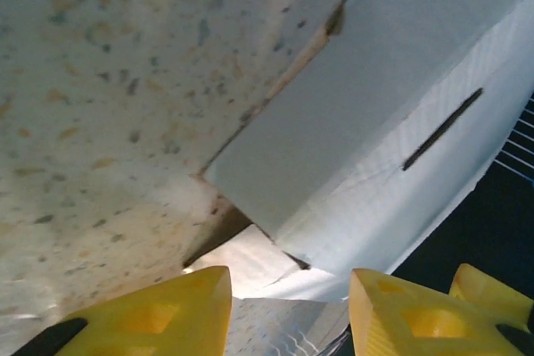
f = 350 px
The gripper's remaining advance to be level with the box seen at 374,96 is 1.7 centimetres.
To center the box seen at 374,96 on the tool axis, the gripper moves 2.1 centimetres right and 4.7 centimetres up.
